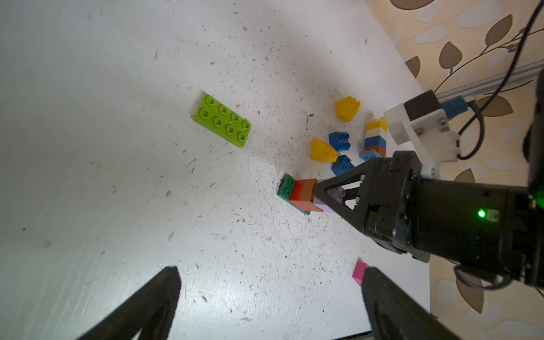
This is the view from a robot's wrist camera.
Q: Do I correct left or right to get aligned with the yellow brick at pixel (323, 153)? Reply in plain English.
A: Measured against the claw, the yellow brick at pixel (323, 153) lies right.
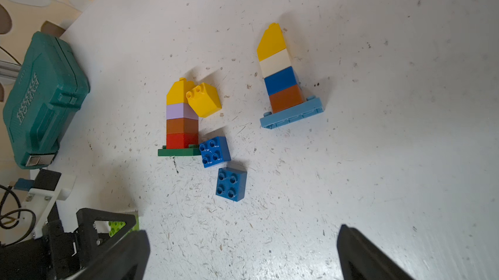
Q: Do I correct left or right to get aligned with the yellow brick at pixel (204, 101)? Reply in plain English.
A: Measured against the claw, the yellow brick at pixel (204, 101) lies left.
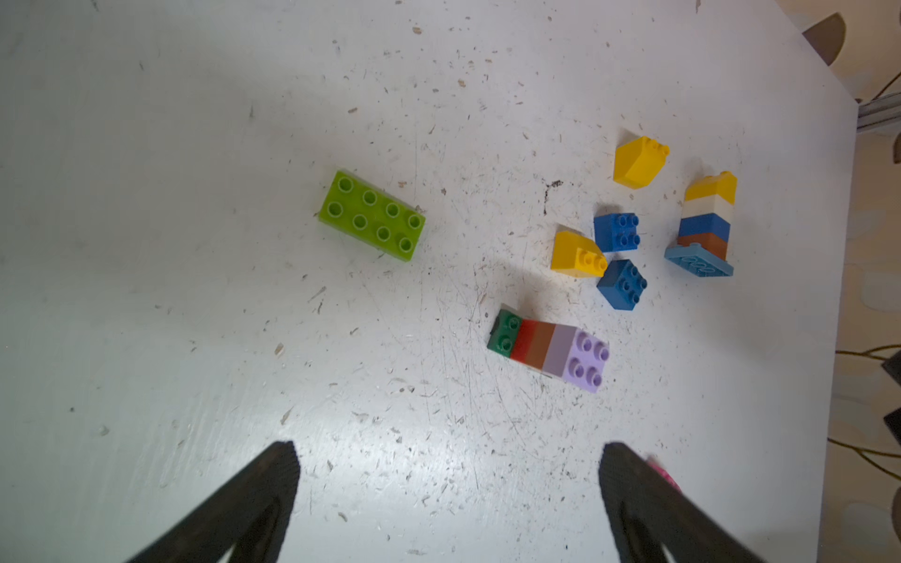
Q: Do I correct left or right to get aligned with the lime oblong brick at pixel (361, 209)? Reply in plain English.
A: Measured against the claw, the lime oblong brick at pixel (361, 209) lies left.
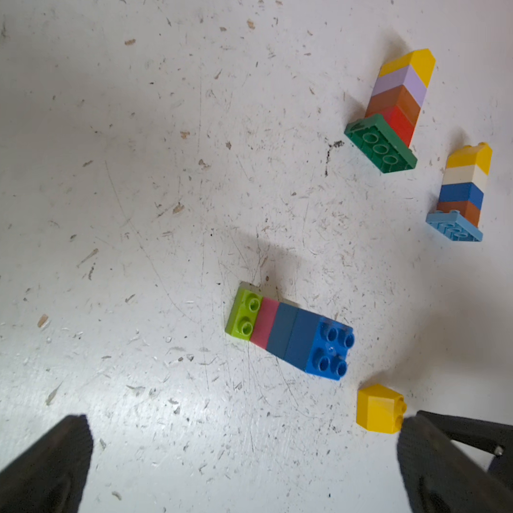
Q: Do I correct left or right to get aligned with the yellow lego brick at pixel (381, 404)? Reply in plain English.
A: Measured against the claw, the yellow lego brick at pixel (381, 404) lies right.
